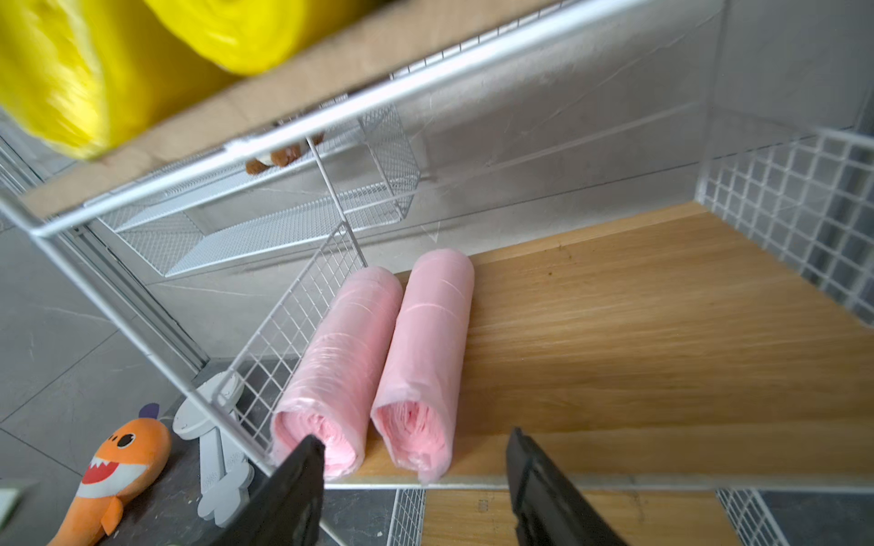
**Question:** If the yellow roll at (247, 35) were knocked straight sideways toward the farther of the photo's left and right edges, which edge would it head for, right or left?
**Answer:** right

**Question:** For a grab at the centre of this view, which way should the robot correct to get the yellow roll at (247, 35), left or right?
**Answer:** left

**Question:** Which fits the blank to make this false, closer to or farther from: 'the yellow roll at (247, 35) is ___ the camera than the pink roll at (423, 442)'?
**Answer:** farther from

**Question:** If a lamp at the camera lit two equally pale objects, which would get more light, the yellow roll at (247, 35) or the pink roll at (423, 442)?
**Answer:** the yellow roll

